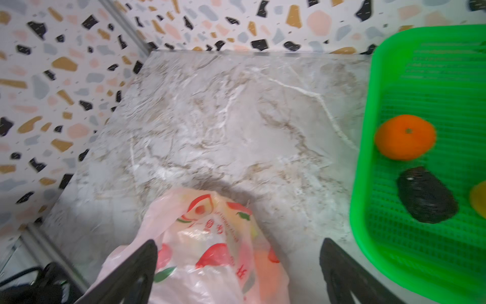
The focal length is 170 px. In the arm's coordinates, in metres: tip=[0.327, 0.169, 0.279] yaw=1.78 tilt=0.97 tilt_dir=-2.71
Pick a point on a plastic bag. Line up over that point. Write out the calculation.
Plastic bag: pixel (218, 263)
Spot straight below the gripper: (282, 245)
Offset right in the image ≈ -0.074 m
Offset up in the image ≈ -0.020 m
Image right, in the arm's axes = (cos(yaw), sin(yaw)) = (cos(1.78), sin(1.78)) = (-0.208, 0.978)
Image up, in the arm's axes = (-sin(yaw), cos(yaw)) = (-0.978, -0.208)
Move = offset right · image right + offset up · image up = -0.074 · (-0.208, 0.978) + (-0.020) · (-0.978, -0.208) = (0.035, -0.068) m
Target = tip + move = (0.327, 0.169) + (0.035, -0.068) = (0.362, 0.101) m
Length of the move = √(0.035² + (-0.068)²) = 0.076 m
Lined up to begin with (within 0.02 m)? 0.076 ≥ 0.02, so no
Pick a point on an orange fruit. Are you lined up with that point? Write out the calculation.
Orange fruit: pixel (405, 136)
Spot straight below the gripper: (282, 245)
Offset right in the image ≈ 0.214 m
Offset up in the image ≈ 0.147 m
Image right, in the arm's axes = (cos(yaw), sin(yaw)) = (cos(1.78), sin(1.78)) = (-0.208, 0.978)
Image up, in the arm's axes = (-sin(yaw), cos(yaw)) = (-0.978, -0.208)
Move = offset right · image right + offset up · image up = 0.214 · (-0.208, 0.978) + 0.147 · (-0.978, -0.208) = (-0.188, 0.179) m
Target = tip + move = (0.327, 0.169) + (-0.188, 0.179) = (0.139, 0.348) m
Length of the move = √((-0.188)² + 0.179²) = 0.260 m
Lined up (within 0.02 m)? 0.260 ≥ 0.02, so no
